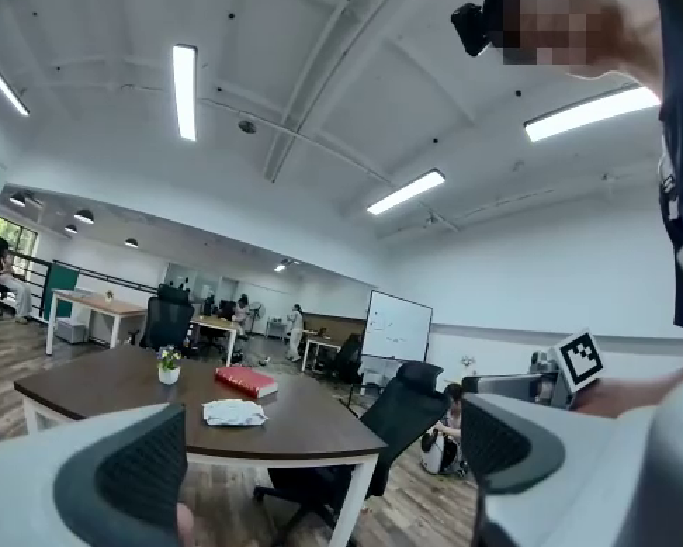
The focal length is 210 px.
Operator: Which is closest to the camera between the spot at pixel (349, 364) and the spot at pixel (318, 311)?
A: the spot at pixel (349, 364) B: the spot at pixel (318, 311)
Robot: A: the spot at pixel (349, 364)
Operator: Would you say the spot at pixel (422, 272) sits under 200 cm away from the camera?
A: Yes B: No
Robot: B: No
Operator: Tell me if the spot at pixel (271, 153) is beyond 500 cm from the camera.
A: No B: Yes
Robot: A: No
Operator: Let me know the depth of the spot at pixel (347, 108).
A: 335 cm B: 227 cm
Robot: B: 227 cm
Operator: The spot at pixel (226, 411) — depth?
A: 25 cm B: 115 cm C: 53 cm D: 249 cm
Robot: C: 53 cm
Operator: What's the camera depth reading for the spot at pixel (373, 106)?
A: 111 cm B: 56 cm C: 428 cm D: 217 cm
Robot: D: 217 cm
